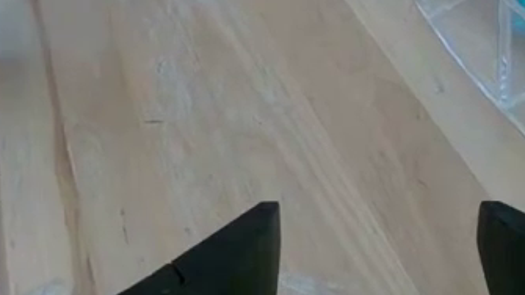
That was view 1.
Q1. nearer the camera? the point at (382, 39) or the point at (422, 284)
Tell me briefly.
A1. The point at (422, 284), by the look of it.

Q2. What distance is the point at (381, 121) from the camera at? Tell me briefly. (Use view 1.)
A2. 24.7 centimeters.

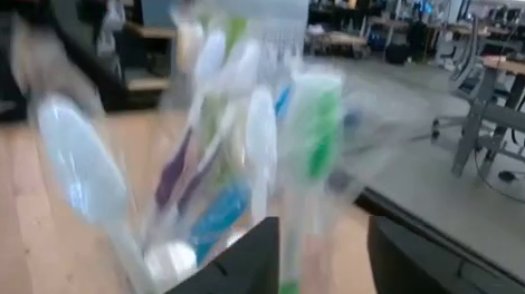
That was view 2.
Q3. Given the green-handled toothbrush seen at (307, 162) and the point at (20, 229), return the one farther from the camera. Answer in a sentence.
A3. It would be the point at (20, 229).

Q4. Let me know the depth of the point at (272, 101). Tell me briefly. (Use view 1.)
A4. Depth: 27.8 centimeters.

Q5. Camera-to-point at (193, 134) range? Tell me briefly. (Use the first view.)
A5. 28.9 centimeters or so.

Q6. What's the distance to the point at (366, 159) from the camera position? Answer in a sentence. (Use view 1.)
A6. The camera is 24.1 centimeters from the point at (366, 159).

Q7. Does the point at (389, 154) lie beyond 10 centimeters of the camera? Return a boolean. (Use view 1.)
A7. true

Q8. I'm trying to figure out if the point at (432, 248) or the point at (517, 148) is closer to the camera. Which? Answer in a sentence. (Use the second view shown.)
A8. It looks like the point at (432, 248) is nearer.

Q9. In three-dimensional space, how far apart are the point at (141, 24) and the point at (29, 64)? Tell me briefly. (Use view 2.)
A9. Straight line: 206.8 centimeters.

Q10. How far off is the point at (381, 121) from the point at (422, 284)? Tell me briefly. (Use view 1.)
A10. About 8.2 centimeters apart.

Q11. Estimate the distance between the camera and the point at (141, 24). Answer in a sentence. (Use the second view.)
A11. The point at (141, 24) sits about 207.0 centimeters away.

